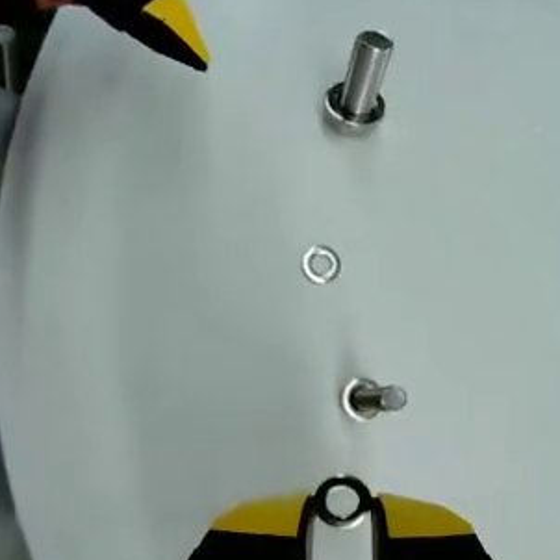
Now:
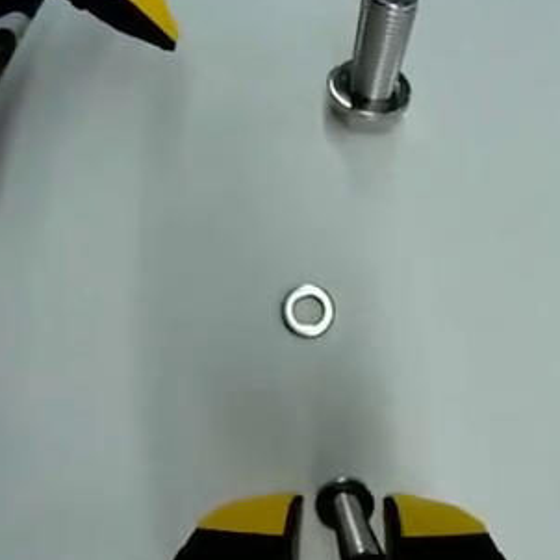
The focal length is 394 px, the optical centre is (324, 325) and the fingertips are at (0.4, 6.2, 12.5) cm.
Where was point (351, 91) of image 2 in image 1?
[341, 107]
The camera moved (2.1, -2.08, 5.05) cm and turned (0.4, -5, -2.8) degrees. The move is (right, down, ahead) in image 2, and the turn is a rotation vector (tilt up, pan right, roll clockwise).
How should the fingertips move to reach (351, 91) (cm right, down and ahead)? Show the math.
Same point in image 1: (341, 107)
Lens distortion: significant, but it mostly cancels in the depth
With the camera's turn undone = (341, 107) rotated by (-0.4, 5, 2.8) degrees = (386, 111)
Shift in x = 386 - 351 = 35 px
Pixels from centre = 386 - 324 = 62 px
Depth = (focal length · move right - pixels from centre · move ahead) / shift = (394 · 2.1 - 62 · 5.05) / 35 = (827.4 - 313.1) / 35 = 514.3 / 35 = 14.7 cm
Right of the camera ≈ 1.2 cm
Down from the camera ≈ -10.0 cm
From the fingertips = (right, down, depth) - fingertips = (1.2, -10.0, 14.7) - (0.4, 6.2, 12.5) = (0.8, -16.2, 2.2) cm
Between the fingers? no
